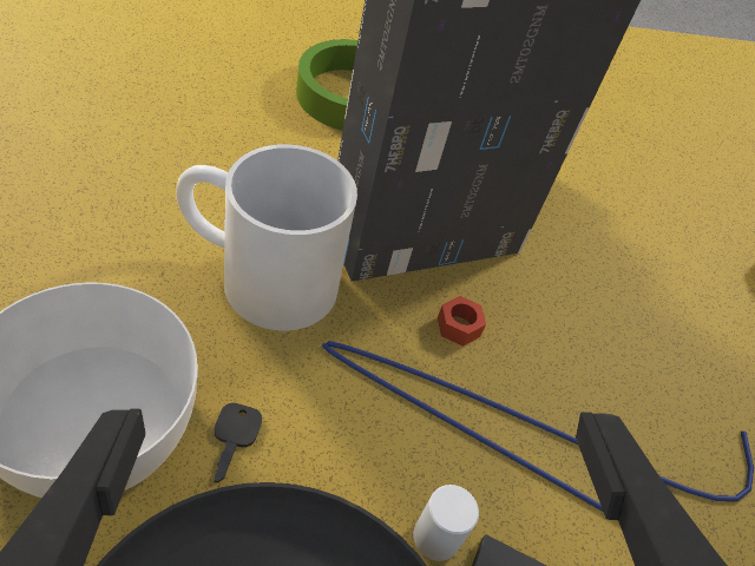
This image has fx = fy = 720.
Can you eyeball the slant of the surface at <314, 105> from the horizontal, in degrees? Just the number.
90
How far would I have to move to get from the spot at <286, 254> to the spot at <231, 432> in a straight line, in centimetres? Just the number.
9.9
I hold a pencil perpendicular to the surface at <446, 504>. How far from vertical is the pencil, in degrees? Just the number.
0
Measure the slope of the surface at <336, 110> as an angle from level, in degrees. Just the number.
89
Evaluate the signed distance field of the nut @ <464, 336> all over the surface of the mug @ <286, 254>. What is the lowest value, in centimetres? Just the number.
6.5
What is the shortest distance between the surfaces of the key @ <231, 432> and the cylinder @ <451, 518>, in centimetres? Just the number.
9.5
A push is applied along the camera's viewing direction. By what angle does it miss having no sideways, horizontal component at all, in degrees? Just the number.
41
